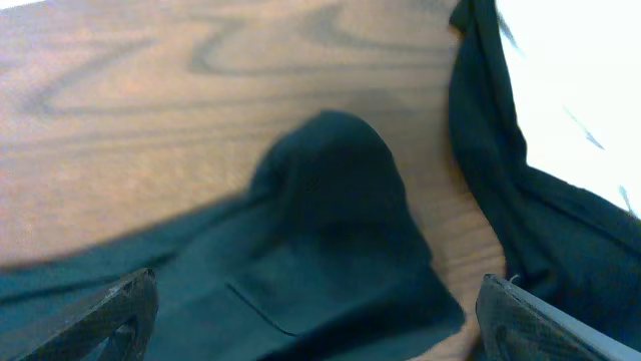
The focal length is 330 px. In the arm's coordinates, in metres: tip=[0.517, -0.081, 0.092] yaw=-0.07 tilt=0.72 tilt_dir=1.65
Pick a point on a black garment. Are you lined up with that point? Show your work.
Black garment: at (298, 281)
Spot straight below the gripper: (340, 286)
Offset right in the picture ≈ -0.024 m
Offset up in the picture ≈ 0.002 m
Picture right, in the arm's axes = (cos(yaw), sin(yaw)) = (cos(-0.07), sin(-0.07)) = (0.998, -0.070)
Picture up, in the arm's axes = (-sin(yaw), cos(yaw)) = (0.070, 0.998)
Move = offset right * picture right + offset up * picture up = -0.024 * (0.998, -0.070) + 0.002 * (0.070, 0.998) = (-0.024, 0.004) m
Target = tip + move = (0.517, -0.081) + (-0.024, 0.004) = (0.493, -0.077) m
Distance to move = sqrt((-0.024)^2 + 0.004^2) = 0.024 m
Lined up (within 0.02 m)? 0.024 >= 0.02, so no
